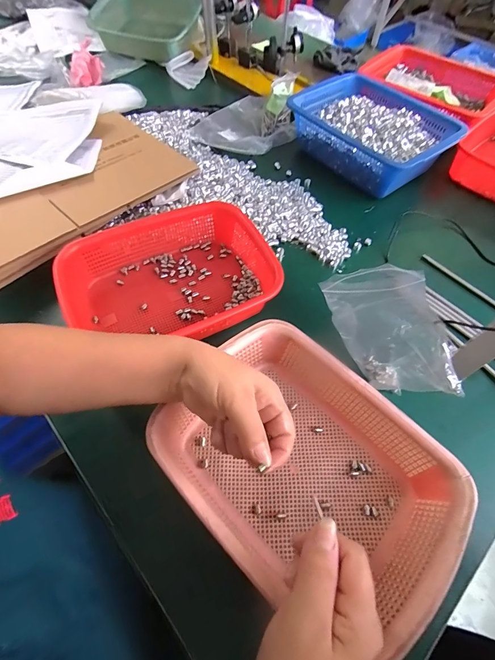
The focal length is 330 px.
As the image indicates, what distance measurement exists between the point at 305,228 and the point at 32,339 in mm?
476

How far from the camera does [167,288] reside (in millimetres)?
522

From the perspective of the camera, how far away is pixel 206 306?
50.7cm

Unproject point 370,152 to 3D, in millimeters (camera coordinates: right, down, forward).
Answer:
(230, -331, 616)

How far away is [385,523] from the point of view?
1.196 ft

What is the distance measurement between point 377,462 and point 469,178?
640 mm

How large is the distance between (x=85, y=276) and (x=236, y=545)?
42.2 cm

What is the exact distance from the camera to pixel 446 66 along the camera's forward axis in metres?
0.824

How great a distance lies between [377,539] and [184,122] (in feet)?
2.864

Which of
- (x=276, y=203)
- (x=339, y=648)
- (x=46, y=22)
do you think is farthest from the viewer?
(x=46, y=22)

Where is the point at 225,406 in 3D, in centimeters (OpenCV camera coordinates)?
(-1.8, 6.4, 27.6)

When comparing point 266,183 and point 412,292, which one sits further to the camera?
point 266,183

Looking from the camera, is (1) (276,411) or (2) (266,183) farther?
(2) (266,183)

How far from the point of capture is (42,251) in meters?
0.501

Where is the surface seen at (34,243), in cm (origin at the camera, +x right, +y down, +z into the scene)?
(-32.0, -13.0, 49.6)

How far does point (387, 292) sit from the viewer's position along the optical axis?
1.278ft

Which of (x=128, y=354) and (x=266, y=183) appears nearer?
(x=128, y=354)

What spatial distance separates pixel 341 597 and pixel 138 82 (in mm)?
1214

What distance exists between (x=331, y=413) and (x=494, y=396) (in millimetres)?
243

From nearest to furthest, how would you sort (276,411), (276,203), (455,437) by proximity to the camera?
(276,411)
(455,437)
(276,203)

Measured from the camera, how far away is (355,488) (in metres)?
0.384

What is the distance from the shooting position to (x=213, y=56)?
95.3 centimetres

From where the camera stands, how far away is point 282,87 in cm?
73.9
